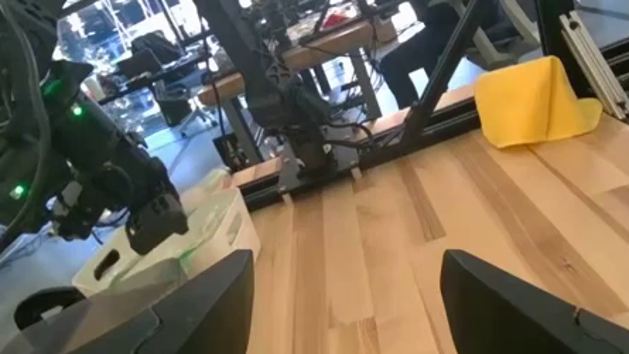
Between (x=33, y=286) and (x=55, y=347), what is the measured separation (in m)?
3.06

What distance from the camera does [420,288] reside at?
1.347 feet

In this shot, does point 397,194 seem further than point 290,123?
No

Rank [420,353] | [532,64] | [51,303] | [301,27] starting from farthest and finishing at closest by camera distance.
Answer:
[301,27], [51,303], [532,64], [420,353]

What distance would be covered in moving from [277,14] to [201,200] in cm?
163.0

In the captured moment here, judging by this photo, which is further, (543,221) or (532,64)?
(532,64)

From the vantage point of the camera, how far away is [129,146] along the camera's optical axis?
0.44 metres

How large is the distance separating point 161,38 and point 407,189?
3.80 m

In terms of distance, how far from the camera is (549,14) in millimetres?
578

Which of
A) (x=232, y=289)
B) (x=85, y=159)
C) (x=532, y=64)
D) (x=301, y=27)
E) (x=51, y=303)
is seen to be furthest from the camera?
(x=301, y=27)

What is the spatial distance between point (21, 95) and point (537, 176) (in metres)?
0.49

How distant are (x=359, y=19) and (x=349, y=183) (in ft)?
4.78

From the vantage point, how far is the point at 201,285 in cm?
8.2

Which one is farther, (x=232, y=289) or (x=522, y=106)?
(x=522, y=106)

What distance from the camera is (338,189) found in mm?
649

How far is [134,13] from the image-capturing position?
382.9cm

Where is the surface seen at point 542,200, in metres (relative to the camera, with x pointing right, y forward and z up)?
(0.225, 0.450, -0.023)

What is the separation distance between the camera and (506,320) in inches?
3.07

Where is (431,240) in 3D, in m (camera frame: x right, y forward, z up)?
(0.119, 0.465, -0.064)

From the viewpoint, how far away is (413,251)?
0.46m

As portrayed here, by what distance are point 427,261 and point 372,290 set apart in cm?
6.0

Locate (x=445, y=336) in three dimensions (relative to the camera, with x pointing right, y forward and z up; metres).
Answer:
(0.102, 0.352, -0.124)

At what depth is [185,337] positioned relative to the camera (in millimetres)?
62
